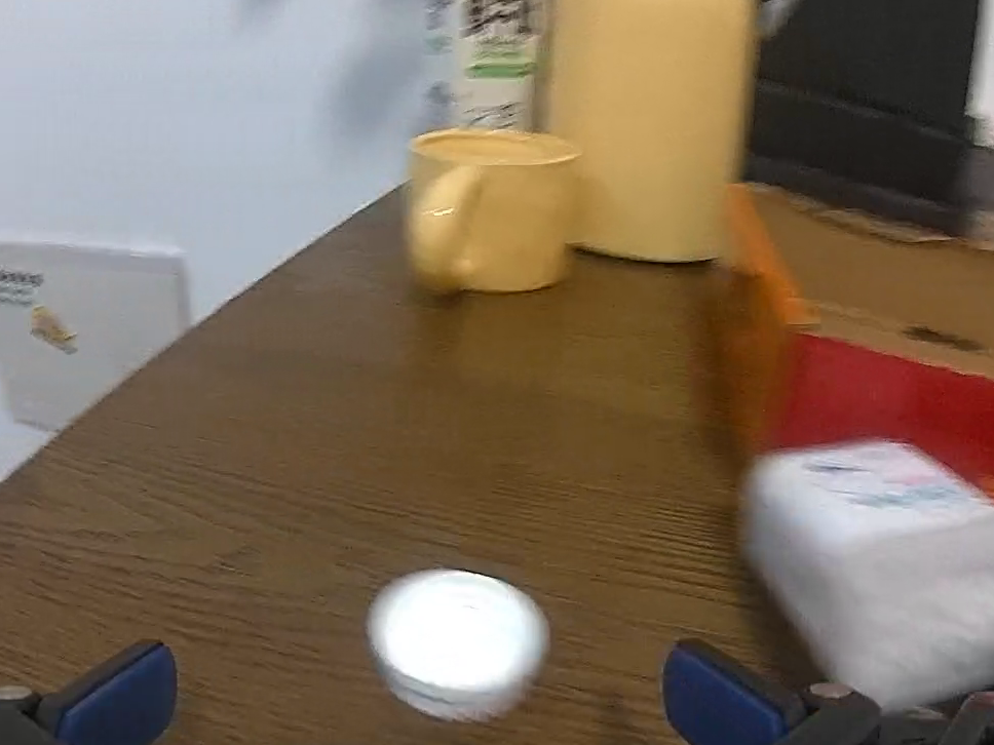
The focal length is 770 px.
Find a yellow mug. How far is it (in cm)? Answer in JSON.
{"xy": [491, 196], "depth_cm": 38.3}
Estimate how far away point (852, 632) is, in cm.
15.9
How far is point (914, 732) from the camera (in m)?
0.080
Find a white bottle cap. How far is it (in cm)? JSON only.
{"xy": [457, 640], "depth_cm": 18.9}
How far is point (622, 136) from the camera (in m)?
0.435
